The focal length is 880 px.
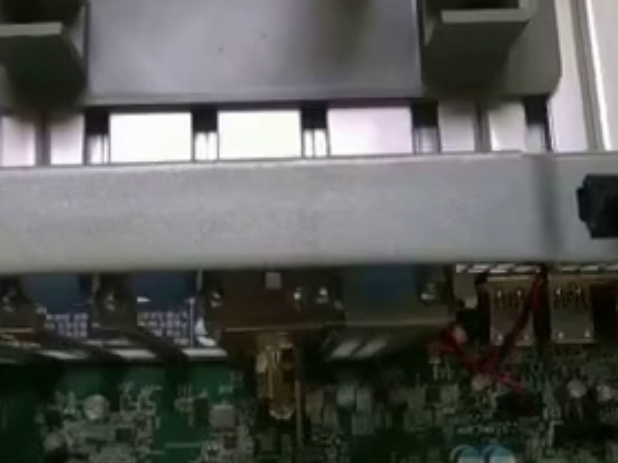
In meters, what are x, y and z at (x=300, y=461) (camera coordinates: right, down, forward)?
(-0.003, 0.071, 0.271)

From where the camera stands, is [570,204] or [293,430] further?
[293,430]

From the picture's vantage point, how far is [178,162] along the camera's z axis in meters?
0.13

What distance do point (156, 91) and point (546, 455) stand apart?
0.18 metres

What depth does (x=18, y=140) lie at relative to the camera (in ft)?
1.02

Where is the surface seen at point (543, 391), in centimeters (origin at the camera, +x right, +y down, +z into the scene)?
(7.2, 4.9, 27.6)

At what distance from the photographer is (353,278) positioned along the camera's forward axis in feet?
0.54

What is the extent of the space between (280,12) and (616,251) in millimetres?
211

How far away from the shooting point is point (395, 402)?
276 millimetres

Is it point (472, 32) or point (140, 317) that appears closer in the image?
point (140, 317)

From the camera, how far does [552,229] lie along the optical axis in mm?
133

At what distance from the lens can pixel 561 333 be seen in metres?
0.27

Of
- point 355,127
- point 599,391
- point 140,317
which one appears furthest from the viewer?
point 355,127

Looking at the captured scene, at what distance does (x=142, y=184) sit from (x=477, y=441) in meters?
0.18

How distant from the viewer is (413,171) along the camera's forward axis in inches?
5.23

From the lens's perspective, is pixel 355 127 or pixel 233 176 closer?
pixel 233 176

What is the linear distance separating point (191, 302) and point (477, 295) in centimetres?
12.2

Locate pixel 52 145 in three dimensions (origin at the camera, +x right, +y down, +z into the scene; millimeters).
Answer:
(-94, -31, 310)

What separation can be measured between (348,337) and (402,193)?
69mm

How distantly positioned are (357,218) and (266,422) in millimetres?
156

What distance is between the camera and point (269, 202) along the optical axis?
0.13 meters

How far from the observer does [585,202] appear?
13.4cm

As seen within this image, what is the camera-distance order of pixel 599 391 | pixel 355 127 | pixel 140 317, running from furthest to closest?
pixel 355 127 > pixel 599 391 > pixel 140 317
